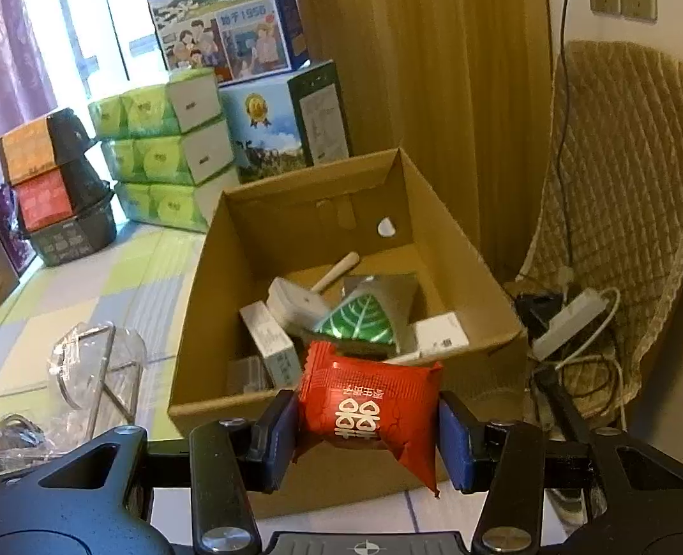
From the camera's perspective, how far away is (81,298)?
2.219 feet

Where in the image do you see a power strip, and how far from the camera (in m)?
(569,324), 0.764 m

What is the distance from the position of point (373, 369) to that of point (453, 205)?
92.8cm

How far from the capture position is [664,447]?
79.8cm

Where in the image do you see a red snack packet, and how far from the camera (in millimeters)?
(371,404), 128 millimeters

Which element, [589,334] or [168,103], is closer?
[168,103]

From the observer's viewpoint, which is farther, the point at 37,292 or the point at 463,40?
the point at 463,40

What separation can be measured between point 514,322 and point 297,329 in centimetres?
24.2

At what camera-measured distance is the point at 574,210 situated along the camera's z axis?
33.09 inches

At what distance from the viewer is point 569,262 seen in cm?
88.8

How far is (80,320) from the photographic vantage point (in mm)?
627

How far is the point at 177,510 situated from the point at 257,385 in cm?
13.0

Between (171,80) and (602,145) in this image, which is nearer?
(171,80)

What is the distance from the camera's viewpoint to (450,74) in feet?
2.838

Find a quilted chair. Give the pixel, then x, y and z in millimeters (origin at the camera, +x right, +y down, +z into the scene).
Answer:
(636, 177), at (467, -162, 649)

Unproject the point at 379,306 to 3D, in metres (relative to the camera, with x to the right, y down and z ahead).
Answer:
(0.033, 0.025, 0.412)

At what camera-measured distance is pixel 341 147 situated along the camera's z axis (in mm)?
788

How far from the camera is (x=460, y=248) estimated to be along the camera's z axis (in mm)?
367

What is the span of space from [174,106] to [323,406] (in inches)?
24.44

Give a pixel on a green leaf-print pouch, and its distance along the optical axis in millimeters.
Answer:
(364, 318), 401 millimeters

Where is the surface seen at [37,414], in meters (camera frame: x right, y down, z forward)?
(-0.369, 0.162, 0.477)
